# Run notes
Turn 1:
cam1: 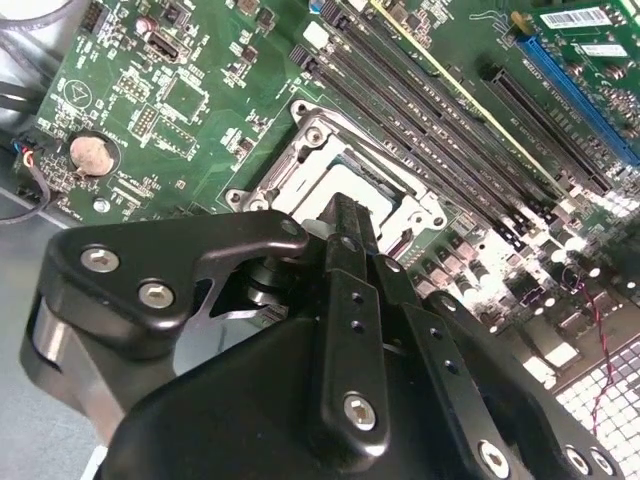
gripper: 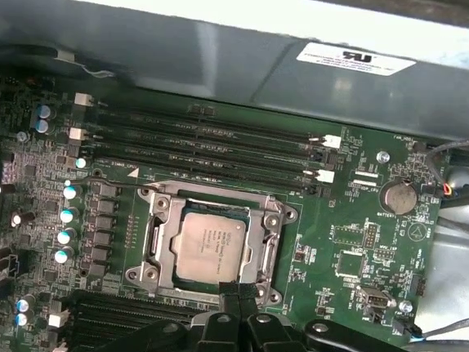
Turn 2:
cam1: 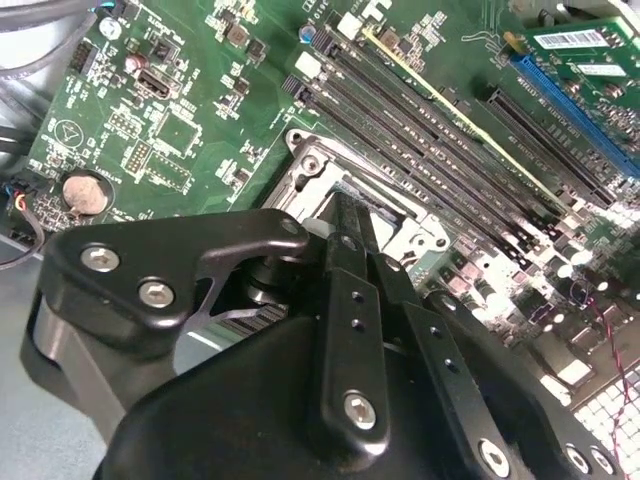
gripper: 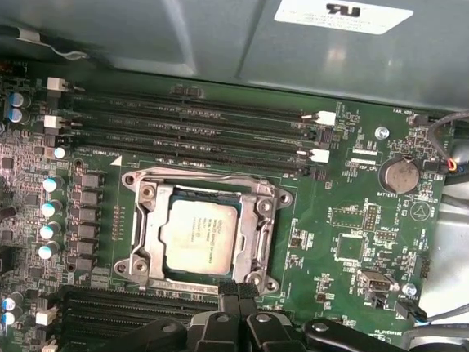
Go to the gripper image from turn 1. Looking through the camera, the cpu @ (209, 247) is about 0.21 meters away.
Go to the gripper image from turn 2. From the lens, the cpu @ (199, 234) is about 0.19 meters away.
